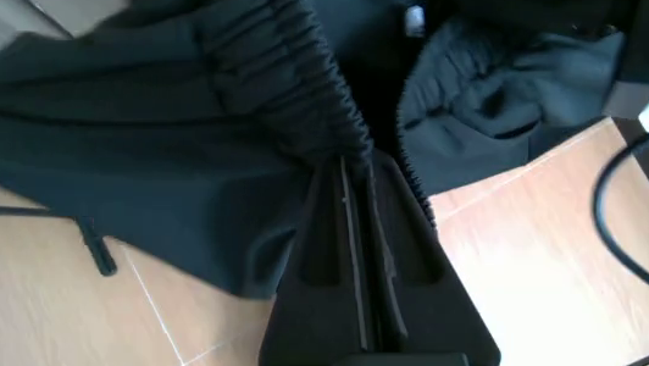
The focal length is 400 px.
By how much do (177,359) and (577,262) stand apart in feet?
4.157

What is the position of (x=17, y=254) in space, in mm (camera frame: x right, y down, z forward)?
(-895, 208, 1152)

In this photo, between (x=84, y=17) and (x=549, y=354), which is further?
(x=549, y=354)

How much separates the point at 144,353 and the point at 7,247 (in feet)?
1.660

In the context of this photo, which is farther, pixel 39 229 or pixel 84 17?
pixel 39 229

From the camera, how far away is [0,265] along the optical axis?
1.145 metres

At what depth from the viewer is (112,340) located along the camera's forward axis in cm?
114.2

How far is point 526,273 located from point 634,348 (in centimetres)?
42.1

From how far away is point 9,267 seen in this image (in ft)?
3.758

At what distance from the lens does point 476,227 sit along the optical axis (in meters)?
1.262

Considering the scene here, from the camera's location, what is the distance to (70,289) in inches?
45.31

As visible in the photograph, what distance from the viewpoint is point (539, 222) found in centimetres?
127.5

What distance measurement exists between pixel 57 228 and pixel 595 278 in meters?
1.666

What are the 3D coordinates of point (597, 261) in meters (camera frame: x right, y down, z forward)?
(0.875, 0.253, 1.272)

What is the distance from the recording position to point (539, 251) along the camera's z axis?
4.146ft

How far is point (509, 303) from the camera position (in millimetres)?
1240

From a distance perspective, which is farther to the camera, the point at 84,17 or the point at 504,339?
the point at 504,339

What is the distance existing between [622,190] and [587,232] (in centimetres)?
19.5

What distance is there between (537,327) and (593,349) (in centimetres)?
19.5

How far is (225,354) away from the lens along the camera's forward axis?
1.161 m

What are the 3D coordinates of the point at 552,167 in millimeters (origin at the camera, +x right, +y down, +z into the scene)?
(744, -50, 1299)
